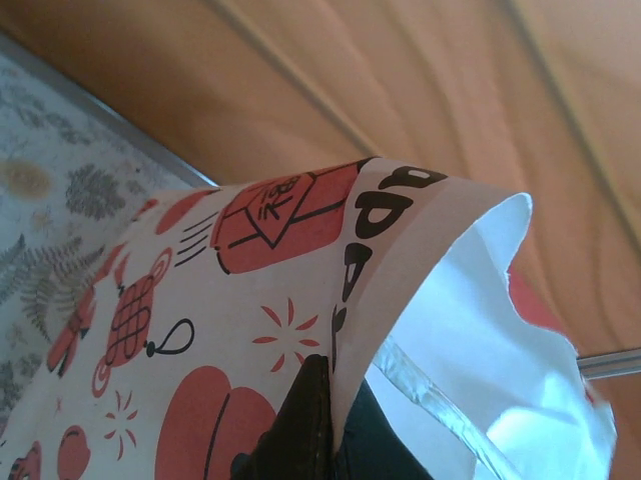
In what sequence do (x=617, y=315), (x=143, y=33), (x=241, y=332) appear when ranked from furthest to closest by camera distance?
(x=617, y=315) → (x=143, y=33) → (x=241, y=332)

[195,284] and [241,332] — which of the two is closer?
[241,332]

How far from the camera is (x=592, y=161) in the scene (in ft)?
1.545

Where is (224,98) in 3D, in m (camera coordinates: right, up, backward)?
(-0.111, 0.162, -0.449)

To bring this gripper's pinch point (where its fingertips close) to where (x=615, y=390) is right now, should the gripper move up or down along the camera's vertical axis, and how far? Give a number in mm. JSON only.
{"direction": "down", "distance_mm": 280}

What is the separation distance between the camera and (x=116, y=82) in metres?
0.442

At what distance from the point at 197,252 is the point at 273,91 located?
1.067 ft

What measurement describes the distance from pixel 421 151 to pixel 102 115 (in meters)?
0.377

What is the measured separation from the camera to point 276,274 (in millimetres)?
127

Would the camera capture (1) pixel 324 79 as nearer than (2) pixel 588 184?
Yes

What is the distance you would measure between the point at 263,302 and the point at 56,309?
29.5 cm

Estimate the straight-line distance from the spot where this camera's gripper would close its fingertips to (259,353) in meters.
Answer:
0.031

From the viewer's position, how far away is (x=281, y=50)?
1.314 feet

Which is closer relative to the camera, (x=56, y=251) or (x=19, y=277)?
(x=19, y=277)

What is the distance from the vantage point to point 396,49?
390mm

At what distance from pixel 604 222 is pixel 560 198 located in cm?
8.9

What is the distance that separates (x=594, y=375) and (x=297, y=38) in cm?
90.2

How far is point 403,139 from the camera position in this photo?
473 millimetres

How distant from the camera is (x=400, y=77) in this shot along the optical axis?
1.352ft

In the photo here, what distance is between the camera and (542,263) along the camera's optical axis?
2.070 feet

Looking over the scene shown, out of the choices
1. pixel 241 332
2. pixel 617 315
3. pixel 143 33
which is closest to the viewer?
pixel 241 332

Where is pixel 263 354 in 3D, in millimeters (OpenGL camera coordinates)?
(-17, -35, -118)

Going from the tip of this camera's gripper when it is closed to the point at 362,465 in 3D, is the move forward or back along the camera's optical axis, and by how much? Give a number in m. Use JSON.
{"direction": "back", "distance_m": 0.043}

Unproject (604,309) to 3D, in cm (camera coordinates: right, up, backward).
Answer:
(52.2, -13.0, -71.2)

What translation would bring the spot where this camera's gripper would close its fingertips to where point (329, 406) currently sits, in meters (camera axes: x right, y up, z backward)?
(0.000, 0.002, 0.025)

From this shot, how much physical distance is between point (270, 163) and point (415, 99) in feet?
0.651

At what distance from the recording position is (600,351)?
2.740 ft
